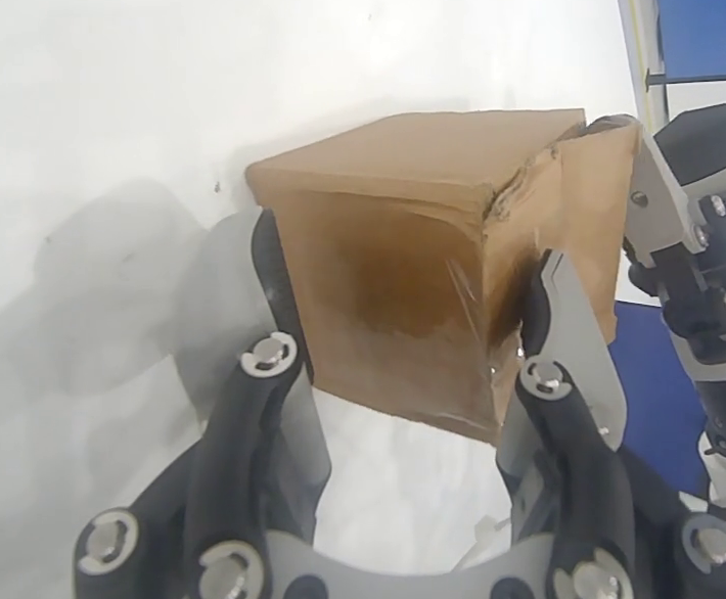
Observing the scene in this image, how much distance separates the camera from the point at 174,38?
0.12m

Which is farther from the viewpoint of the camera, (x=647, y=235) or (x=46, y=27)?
(x=647, y=235)

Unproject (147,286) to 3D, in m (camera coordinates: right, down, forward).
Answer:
(-0.056, -0.003, 0.133)

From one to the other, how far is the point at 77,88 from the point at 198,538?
3.88 inches

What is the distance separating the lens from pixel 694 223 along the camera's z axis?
157 millimetres

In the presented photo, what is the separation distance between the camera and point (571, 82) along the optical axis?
0.38 m

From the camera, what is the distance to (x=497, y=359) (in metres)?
0.12

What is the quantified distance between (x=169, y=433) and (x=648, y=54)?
439.5 cm

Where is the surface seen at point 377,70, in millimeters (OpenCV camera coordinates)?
(6, -91, 188)

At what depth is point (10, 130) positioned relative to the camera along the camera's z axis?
4.05 inches

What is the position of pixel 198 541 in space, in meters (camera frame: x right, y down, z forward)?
(-0.022, 0.032, 0.068)

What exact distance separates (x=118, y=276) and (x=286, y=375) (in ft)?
0.20

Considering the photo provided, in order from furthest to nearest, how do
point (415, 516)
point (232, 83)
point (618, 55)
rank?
point (618, 55)
point (415, 516)
point (232, 83)

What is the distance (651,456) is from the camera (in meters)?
0.58

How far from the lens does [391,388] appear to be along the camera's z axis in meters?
0.14

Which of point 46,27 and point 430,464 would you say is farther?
point 430,464

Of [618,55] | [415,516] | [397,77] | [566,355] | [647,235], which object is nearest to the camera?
[566,355]

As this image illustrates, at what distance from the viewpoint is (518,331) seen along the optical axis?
12.2cm

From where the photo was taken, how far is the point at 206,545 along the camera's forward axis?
0.07 m

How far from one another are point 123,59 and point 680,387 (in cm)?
68.8

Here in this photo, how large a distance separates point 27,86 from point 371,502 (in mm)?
206

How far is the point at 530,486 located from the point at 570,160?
83mm

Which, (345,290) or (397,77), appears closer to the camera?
(345,290)
